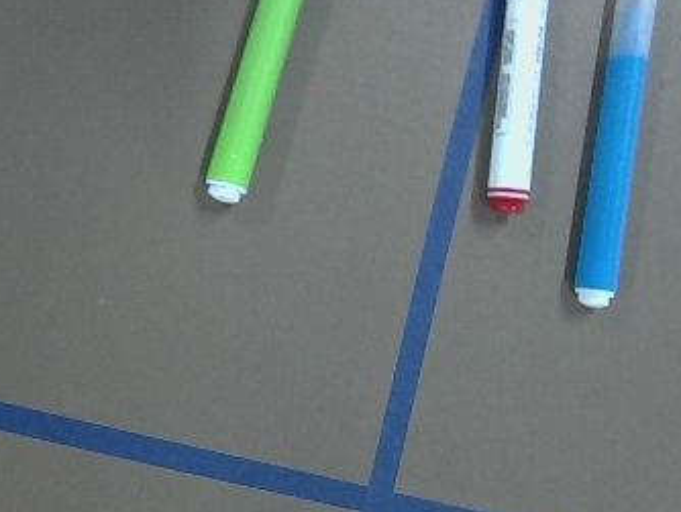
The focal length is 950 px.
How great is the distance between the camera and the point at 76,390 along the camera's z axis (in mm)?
340

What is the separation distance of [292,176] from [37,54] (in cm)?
10.3

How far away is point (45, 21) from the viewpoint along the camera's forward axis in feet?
1.123

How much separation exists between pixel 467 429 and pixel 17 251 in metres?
0.182

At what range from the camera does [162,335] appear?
346mm

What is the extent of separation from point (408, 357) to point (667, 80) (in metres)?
0.153

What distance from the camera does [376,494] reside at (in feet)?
1.180

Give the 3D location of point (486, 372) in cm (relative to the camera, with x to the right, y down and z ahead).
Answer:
(5.6, 4.5, 36.9)

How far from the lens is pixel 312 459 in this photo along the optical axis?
14.00 inches

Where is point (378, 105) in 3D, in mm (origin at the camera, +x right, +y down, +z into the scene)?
(14, -58, 364)

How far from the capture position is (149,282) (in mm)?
346

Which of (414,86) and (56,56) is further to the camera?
(414,86)

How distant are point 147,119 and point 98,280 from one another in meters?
0.062

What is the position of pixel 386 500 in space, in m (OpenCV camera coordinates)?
(0.017, 0.093, 0.360)

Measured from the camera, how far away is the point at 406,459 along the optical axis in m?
0.362

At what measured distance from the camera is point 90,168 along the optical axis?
1.127 feet

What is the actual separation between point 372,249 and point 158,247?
0.081 meters

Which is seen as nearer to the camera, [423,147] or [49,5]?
[49,5]

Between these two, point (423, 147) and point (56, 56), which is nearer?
point (56, 56)

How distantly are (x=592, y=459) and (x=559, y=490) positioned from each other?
0.058 feet

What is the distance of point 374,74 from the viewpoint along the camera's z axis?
14.35 inches
